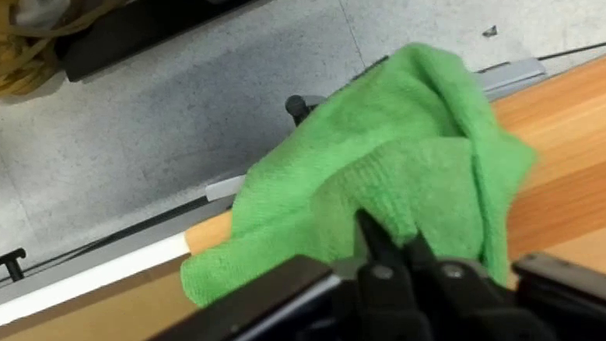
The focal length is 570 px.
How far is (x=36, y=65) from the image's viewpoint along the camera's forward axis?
0.830m

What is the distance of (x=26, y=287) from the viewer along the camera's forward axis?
39.7cm

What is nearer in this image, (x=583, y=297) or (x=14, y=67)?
(x=583, y=297)

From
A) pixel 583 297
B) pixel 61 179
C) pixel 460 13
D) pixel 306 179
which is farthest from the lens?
pixel 61 179

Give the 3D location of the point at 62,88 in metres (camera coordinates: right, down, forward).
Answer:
(-0.377, -0.129, 0.895)

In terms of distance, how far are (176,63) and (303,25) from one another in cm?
20.0

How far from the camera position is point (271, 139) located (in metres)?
0.861

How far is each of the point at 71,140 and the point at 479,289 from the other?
0.887 m

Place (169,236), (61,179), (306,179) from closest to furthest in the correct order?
(306,179), (169,236), (61,179)

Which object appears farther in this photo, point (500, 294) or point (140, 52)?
point (140, 52)

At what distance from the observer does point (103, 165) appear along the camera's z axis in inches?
35.64

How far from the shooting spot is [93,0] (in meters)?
0.833

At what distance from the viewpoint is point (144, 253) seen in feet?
1.098

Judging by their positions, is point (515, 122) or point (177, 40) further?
point (177, 40)

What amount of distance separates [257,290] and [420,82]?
0.164 metres

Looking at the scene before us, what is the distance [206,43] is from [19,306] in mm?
570

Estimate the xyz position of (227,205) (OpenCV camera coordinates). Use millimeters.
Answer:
(-43, 20, 322)

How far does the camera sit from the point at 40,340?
421 mm

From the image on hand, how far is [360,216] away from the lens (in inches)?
6.44

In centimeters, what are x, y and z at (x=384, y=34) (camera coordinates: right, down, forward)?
(11.5, -19.2, 81.7)

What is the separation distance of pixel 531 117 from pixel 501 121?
14mm

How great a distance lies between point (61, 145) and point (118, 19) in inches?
9.04

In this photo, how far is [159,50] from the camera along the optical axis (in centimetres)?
86.6
